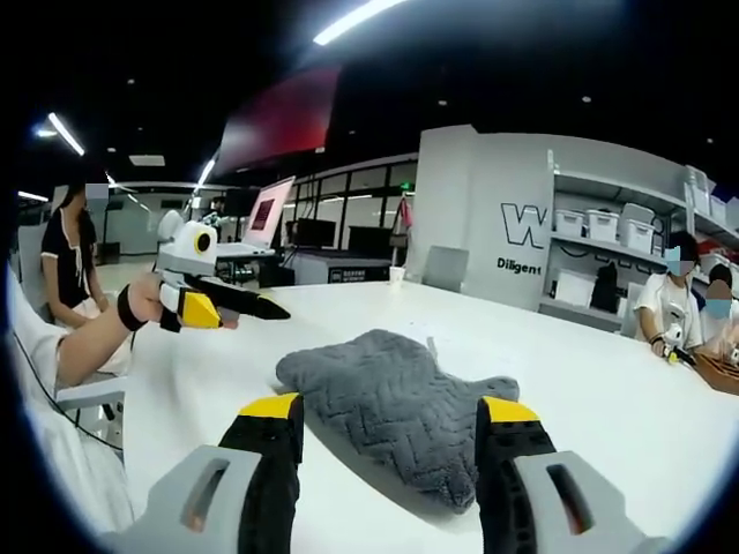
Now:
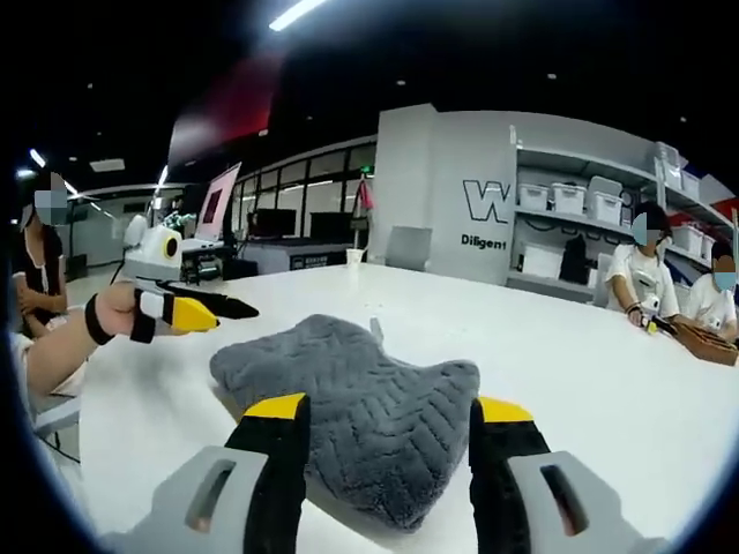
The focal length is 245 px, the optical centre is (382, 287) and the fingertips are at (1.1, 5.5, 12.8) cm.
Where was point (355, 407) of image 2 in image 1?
[423, 409]
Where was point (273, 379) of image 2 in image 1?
[347, 383]
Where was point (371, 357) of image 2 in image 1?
[429, 370]
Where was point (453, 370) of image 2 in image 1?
[497, 384]
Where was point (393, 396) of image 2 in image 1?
[449, 402]
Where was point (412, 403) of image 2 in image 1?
[465, 409]
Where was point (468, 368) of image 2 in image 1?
[509, 383]
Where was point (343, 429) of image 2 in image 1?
[416, 426]
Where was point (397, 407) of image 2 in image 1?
[455, 411]
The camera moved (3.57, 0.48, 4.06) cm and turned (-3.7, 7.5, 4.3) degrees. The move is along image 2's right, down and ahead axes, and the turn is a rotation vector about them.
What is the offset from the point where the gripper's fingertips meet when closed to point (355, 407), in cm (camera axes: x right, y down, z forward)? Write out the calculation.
In image 1: (423, 409)
Lens distortion: too large to triangulate
Estimated depth ~ 15.4 cm
Right of the camera ~ -1.9 cm
Down from the camera ~ 8.3 cm
Offset = (right, down, depth) - fingertips = (-1.9, 8.3, 15.4) - (1.1, 5.5, 12.8) = (-3.0, 2.8, 2.6) cm
Between the fingers? no
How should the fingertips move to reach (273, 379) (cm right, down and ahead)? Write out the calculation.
In image 1: (347, 383)
Lens distortion: too large to triangulate
Estimated depth ~ 17.9 cm
Right of the camera ~ -9.1 cm
Down from the camera ~ 7.6 cm
Offset = (right, down, depth) - fingertips = (-9.1, 7.6, 17.9) - (1.1, 5.5, 12.8) = (-10.2, 2.1, 5.1) cm
Between the fingers? no
